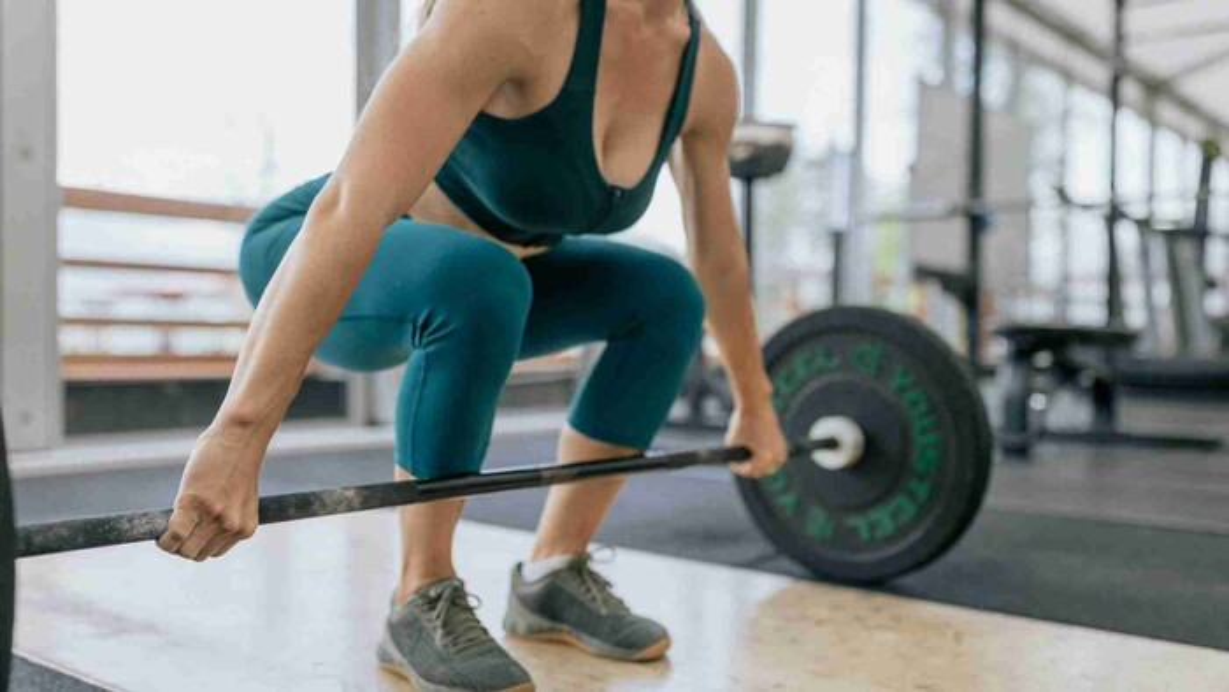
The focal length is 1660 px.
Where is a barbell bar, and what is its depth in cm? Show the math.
Position in the image: (383, 494)
Endpoints: (18, 543), (840, 445)
Span in pixels = √((840 - 18)² + (543 - 445)²) = 828 px
True span ≈ 104.5 cm
Distance from the camera = focal length × true span / span in pixels = 1660 × 104.5 / 828 = 209.5 cm
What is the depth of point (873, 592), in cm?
309.8
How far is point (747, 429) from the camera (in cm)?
276.5
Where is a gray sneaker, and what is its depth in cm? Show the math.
Position in the image: (582, 613)
Endpoints: (511, 589), (669, 645)
Span in pixels = √((669 - 511)² + (645 - 589)²) = 168 px
True span ≈ 26.9 cm
Distance from the camera = focal length × true span / span in pixels = 1660 × 26.9 / 168 = 265.8 cm
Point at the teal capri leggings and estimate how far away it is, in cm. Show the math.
Position in the image: (495, 327)
Endpoints: (246, 288), (692, 355)
Span in pixels = √((692 - 246)² + (355 - 288)²) = 451 px
True span ≈ 64.3 cm
Distance from the camera = focal length × true span / span in pixels = 1660 × 64.3 / 451 = 236.7 cm
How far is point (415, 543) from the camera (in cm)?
246.7
